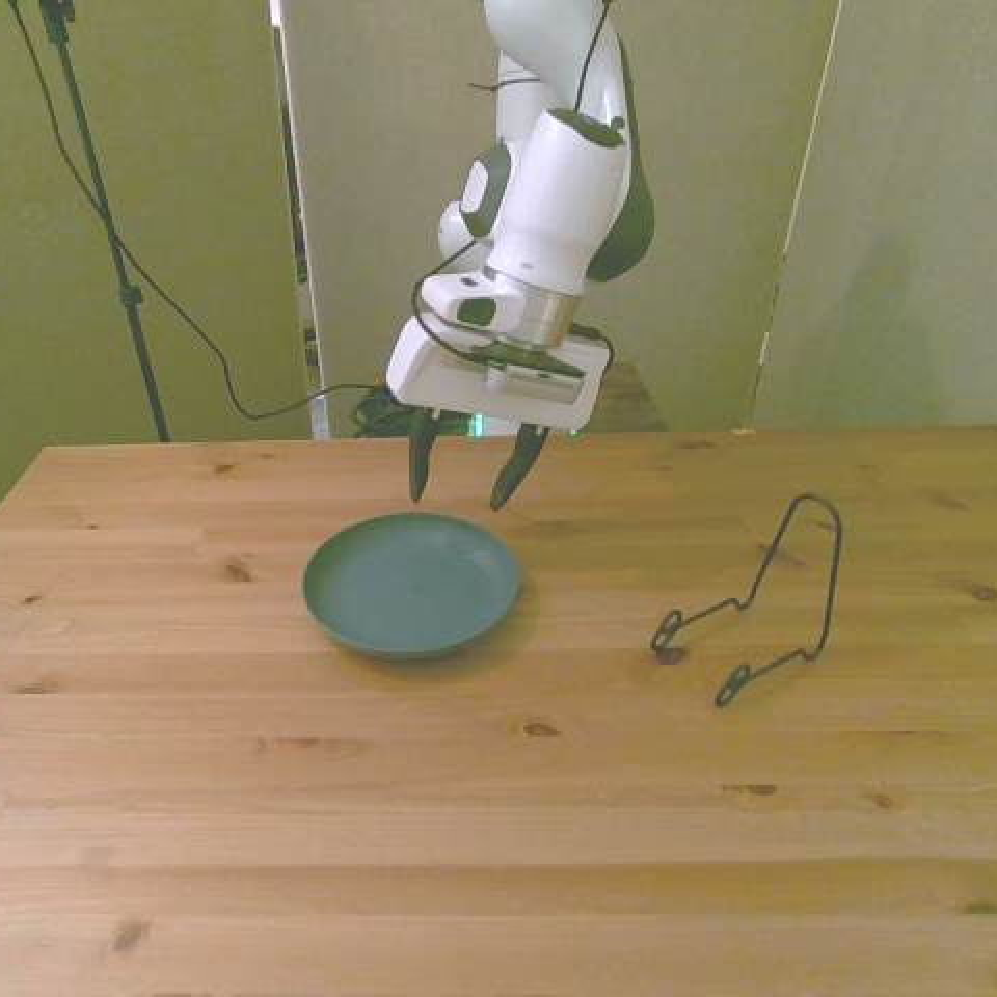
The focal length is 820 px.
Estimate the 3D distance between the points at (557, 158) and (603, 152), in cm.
3.5
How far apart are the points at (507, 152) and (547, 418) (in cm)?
23.2
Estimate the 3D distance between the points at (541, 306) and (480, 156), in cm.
15.6
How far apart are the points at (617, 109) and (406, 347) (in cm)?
32.9
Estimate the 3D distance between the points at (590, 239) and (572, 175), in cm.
5.2
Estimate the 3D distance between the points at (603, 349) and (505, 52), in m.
0.324
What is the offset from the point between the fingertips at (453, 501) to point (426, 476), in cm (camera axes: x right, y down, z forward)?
-2.7, -2.3, -3.8
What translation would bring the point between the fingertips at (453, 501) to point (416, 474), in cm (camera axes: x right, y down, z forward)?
-3.7, -2.5, -3.7
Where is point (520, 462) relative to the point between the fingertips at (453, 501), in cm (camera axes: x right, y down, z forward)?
6.3, -3.8, -1.2
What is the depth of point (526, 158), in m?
0.652
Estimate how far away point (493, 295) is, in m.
0.666
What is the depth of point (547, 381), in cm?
73.6
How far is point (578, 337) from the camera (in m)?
0.737
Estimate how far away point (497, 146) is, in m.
0.716
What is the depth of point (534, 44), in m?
0.787
